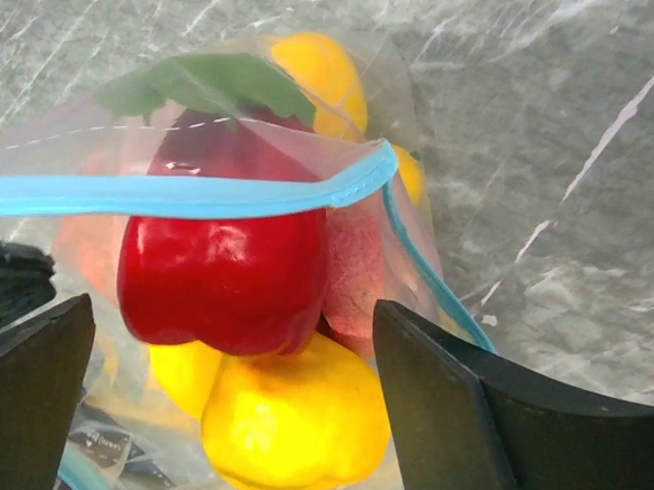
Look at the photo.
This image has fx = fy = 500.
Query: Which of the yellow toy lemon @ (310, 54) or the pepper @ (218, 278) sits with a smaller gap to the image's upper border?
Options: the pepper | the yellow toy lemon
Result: the yellow toy lemon
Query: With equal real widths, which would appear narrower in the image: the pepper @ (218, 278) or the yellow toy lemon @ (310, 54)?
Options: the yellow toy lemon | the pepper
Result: the yellow toy lemon
